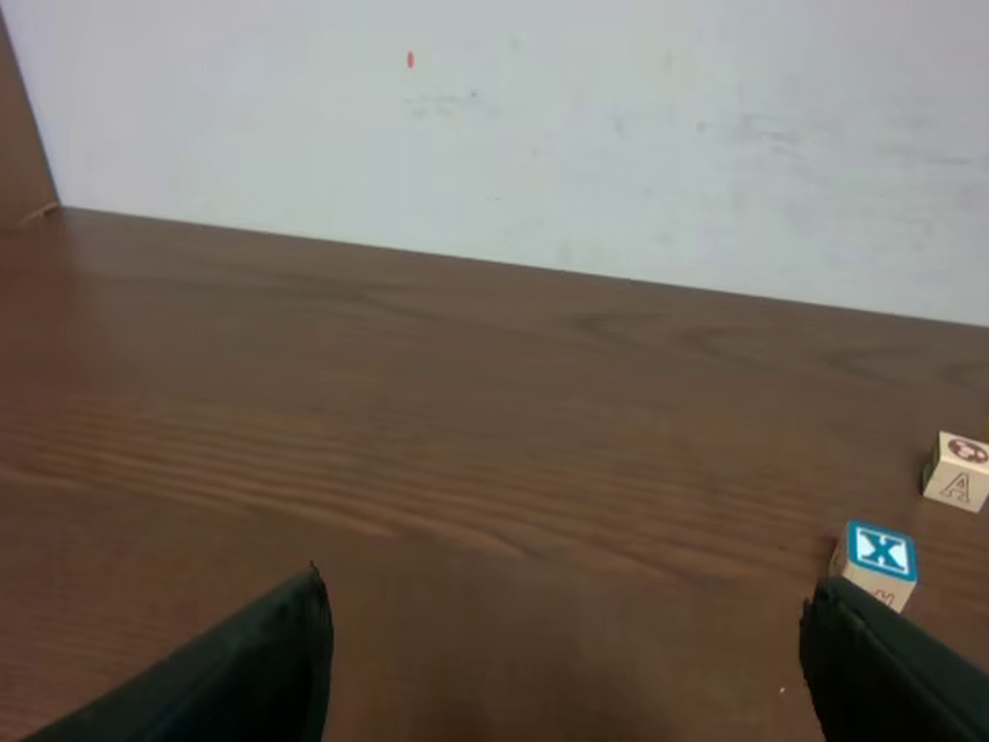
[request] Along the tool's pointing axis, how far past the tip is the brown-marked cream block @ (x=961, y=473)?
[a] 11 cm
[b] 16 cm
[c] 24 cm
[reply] c
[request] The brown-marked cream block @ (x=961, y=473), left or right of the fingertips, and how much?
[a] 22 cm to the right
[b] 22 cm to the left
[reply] a
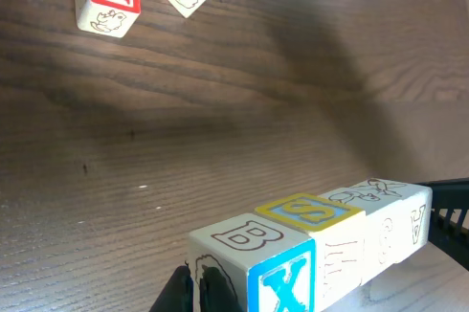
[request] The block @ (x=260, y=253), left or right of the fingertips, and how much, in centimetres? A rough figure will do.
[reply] 2 cm to the right.
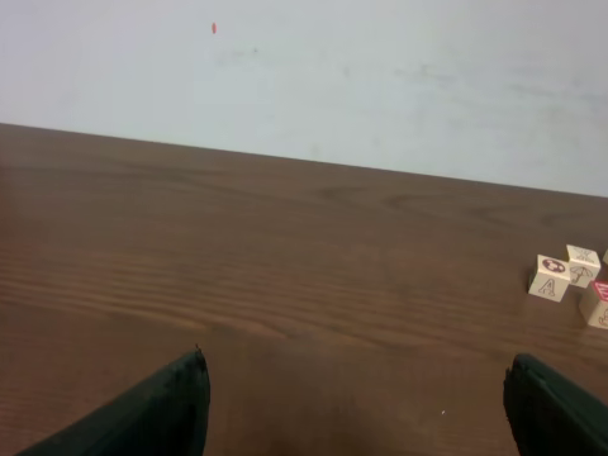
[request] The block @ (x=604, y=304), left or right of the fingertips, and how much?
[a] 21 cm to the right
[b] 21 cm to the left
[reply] a
